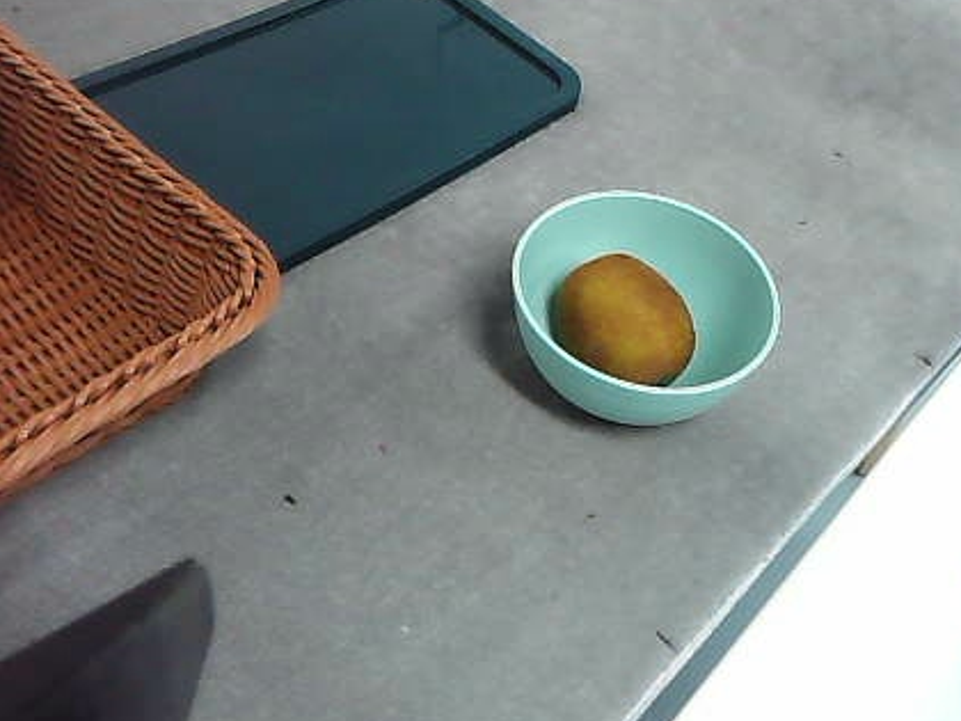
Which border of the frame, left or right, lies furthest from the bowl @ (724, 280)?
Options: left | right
left
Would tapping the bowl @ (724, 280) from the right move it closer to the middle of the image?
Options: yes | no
yes
